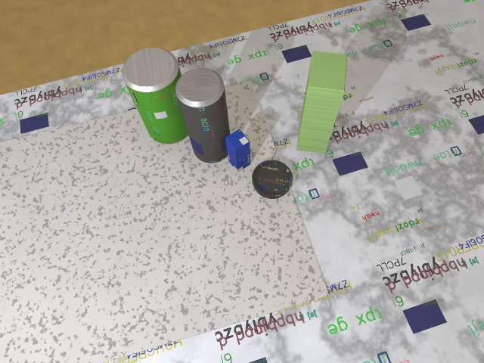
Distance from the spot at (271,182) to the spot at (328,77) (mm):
156
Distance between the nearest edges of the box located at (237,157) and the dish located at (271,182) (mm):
11
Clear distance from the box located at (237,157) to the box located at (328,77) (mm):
67
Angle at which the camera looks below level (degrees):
65
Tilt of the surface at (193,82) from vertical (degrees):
90
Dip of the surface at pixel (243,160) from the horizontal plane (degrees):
90
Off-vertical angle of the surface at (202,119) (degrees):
0
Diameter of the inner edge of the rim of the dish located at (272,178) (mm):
50
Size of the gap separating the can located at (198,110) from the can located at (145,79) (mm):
12
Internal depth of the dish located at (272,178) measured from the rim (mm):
8
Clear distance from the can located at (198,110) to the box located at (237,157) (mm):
5
